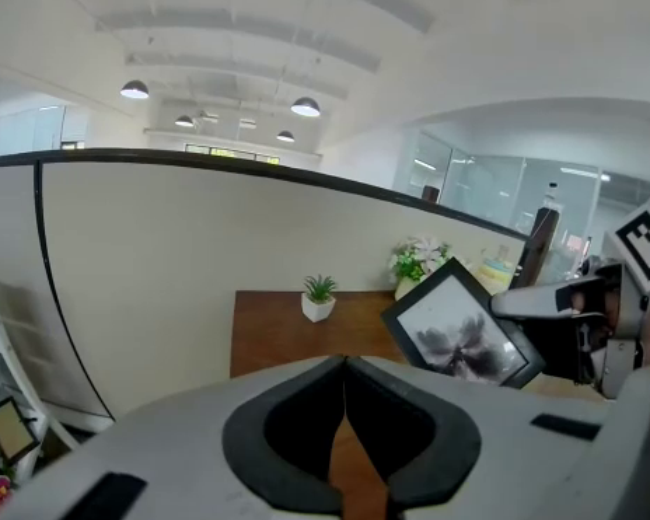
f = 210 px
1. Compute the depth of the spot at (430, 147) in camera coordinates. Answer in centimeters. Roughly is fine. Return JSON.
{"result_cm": 328}
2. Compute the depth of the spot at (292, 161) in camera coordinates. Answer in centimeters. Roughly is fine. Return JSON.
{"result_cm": 526}
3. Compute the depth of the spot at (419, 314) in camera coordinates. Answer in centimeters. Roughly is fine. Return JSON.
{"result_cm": 22}
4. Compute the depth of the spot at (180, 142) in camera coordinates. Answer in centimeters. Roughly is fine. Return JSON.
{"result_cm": 439}
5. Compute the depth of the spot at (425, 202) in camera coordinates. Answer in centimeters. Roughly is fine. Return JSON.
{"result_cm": 58}
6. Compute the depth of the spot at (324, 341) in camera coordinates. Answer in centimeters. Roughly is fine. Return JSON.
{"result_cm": 37}
